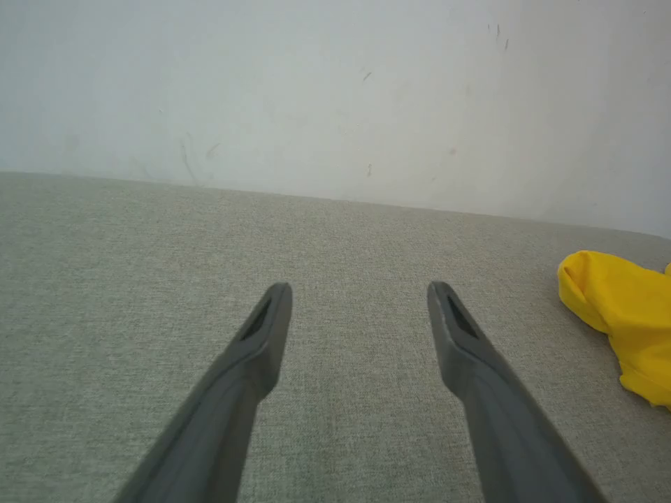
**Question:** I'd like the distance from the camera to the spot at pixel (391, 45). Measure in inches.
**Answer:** 16.8 in.

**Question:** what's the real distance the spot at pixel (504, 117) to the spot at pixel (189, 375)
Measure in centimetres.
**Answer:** 51.8 cm.

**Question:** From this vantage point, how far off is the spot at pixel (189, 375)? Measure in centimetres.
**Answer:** 18.3 cm.

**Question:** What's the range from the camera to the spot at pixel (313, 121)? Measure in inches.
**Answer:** 18.9 in.

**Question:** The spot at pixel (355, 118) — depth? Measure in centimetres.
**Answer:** 48.0 cm.

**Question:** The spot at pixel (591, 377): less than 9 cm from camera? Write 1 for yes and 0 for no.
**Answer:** 0

